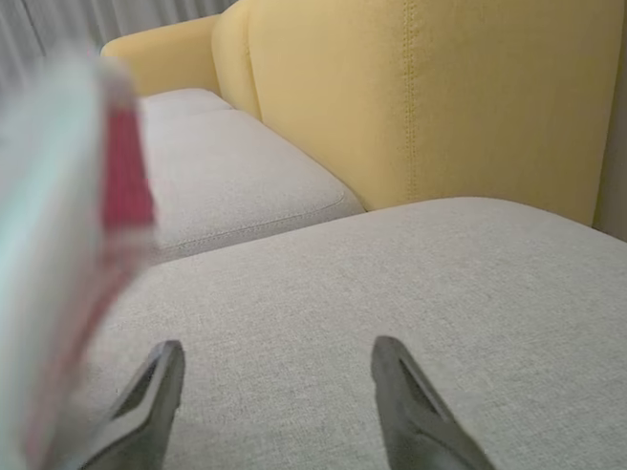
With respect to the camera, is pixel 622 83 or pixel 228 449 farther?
pixel 622 83

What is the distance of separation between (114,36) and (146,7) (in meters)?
0.298

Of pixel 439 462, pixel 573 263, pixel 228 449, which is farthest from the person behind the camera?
pixel 573 263

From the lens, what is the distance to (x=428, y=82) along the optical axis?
600mm

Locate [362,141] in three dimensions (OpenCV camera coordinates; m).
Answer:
(0.069, -0.131, 0.719)

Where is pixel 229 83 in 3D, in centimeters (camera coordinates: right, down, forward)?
(-36.6, -64.5, 214.0)

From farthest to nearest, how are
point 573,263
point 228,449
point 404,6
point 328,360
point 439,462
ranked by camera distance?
point 404,6 > point 573,263 > point 328,360 > point 228,449 > point 439,462

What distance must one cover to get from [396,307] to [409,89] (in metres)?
0.373

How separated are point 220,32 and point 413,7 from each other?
72.13 inches

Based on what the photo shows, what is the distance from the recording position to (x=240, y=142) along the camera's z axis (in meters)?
1.025

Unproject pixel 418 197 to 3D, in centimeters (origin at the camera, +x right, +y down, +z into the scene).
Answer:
(13.7, -4.7, 65.3)

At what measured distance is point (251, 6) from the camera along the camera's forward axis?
4.845ft

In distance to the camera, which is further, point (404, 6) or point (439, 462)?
point (404, 6)

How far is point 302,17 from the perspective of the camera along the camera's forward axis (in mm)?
905

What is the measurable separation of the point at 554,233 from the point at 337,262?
0.594 ft

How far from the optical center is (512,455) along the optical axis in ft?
0.657

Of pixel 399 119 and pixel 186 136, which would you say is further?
pixel 186 136

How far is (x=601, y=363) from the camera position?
9.81 inches

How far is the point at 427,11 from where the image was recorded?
0.574m

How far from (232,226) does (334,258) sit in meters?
0.266

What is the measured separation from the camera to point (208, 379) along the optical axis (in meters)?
0.262

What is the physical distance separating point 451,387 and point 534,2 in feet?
1.660

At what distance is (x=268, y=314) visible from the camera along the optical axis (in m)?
0.321
